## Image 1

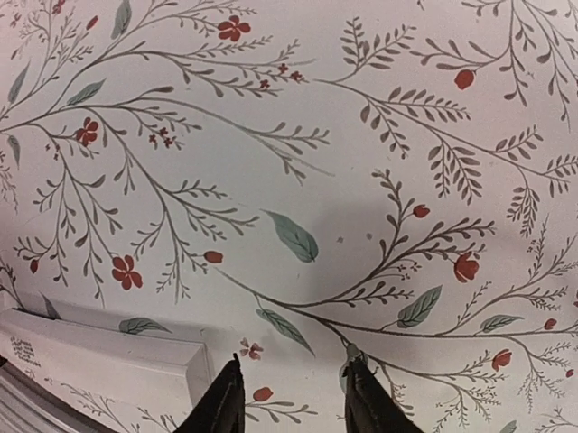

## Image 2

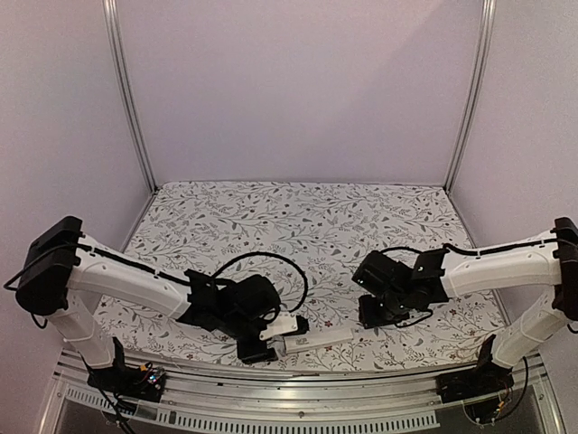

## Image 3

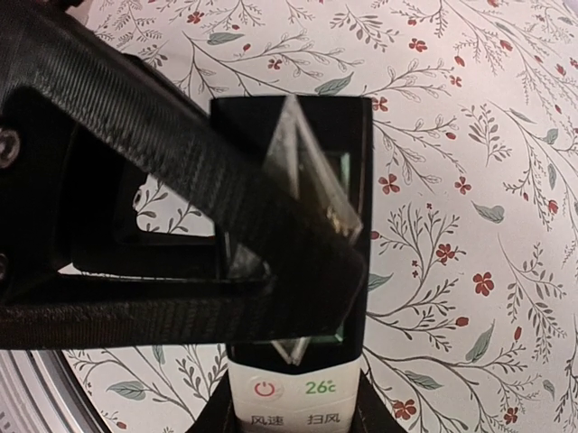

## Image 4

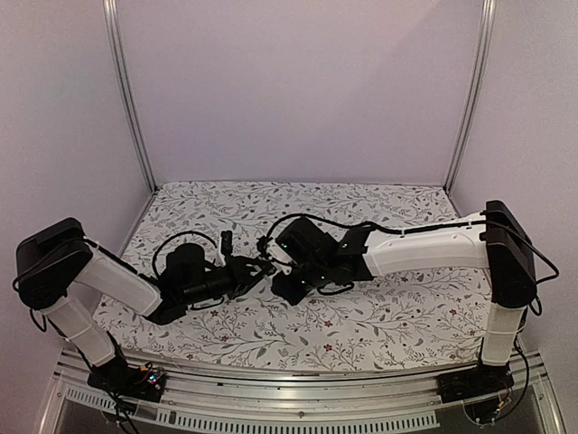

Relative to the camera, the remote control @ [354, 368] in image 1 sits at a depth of 83 mm.
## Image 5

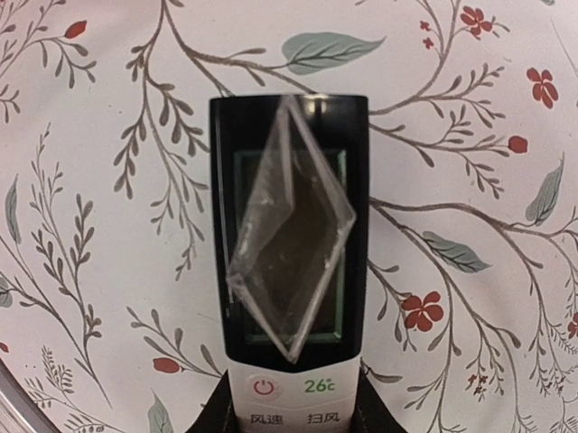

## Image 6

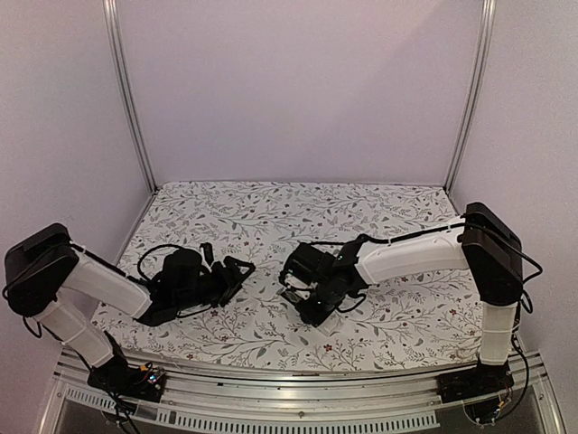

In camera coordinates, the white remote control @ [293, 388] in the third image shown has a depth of 57 mm.
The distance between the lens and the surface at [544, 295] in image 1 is 110 mm.
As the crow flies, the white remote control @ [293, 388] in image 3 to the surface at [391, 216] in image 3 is 150 mm.
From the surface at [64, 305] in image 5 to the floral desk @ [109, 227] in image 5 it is 43 mm.
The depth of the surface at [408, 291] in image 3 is 176 mm.
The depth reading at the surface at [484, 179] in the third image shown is 189 mm.
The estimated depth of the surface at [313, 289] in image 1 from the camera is 122 mm.
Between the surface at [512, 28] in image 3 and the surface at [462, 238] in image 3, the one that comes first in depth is the surface at [462, 238] in image 3.
